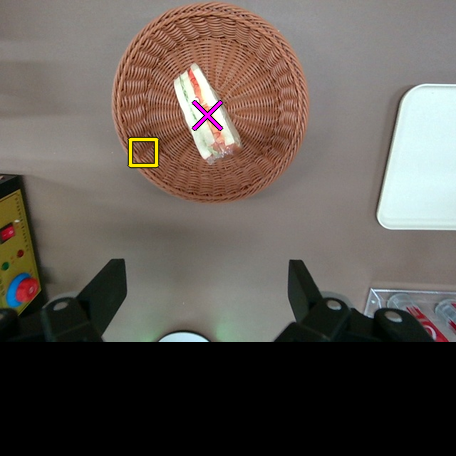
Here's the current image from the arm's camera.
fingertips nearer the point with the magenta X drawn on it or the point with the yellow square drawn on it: The point with the magenta X drawn on it.
